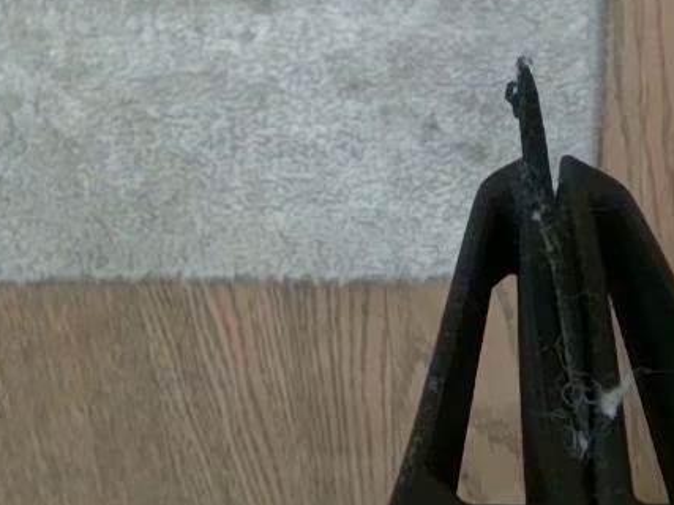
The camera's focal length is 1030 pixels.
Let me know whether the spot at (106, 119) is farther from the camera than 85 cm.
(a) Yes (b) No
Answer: (b)
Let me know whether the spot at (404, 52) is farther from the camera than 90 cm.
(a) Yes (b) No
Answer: (b)
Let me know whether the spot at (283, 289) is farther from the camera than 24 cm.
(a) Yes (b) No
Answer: (a)
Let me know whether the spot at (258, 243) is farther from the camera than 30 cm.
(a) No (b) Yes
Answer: (b)
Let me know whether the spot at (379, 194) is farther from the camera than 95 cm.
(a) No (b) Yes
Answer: (a)
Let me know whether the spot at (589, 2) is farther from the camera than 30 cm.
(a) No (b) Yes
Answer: (b)
